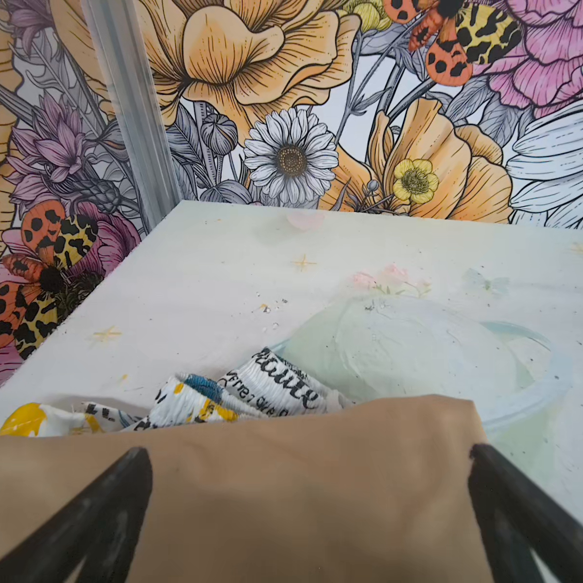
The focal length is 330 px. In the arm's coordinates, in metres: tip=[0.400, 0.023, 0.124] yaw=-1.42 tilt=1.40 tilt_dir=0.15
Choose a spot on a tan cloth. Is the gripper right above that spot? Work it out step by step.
Tan cloth: pixel (334, 496)
Where the gripper would land: (309, 537)
Gap right in the picture ≈ 0.010 m
Gap up in the picture ≈ 0.013 m
Picture right, in the arm's axes = (cos(yaw), sin(yaw)) = (cos(-1.42), sin(-1.42)) = (0.150, -0.989)
Picture up, in the arm's axes = (-sin(yaw), cos(yaw)) = (0.989, 0.150)
Move = gap right × picture right + gap up × picture up = 0.010 × (0.150, -0.989) + 0.013 × (0.989, 0.150) = (0.014, -0.008) m
Target = tip + move = (0.400, 0.023) + (0.014, -0.008) = (0.414, 0.015) m
Distance to move = √(0.014² + (-0.008)²) = 0.016 m
Lined up (within 0.02 m)? 0.016 < 0.02, so yes
